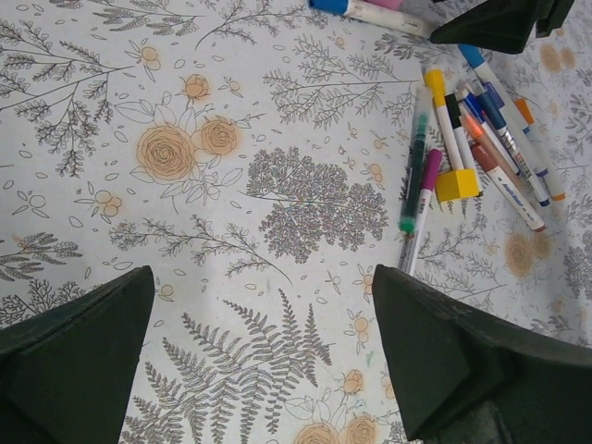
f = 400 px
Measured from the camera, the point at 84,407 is 9.0 cm away.
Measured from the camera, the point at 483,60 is 43.0 cm away.
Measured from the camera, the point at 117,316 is 11.0 cm away.
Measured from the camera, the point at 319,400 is 29.5 cm away.
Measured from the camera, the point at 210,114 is 28.7 cm away.
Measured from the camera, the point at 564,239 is 47.0 cm away.
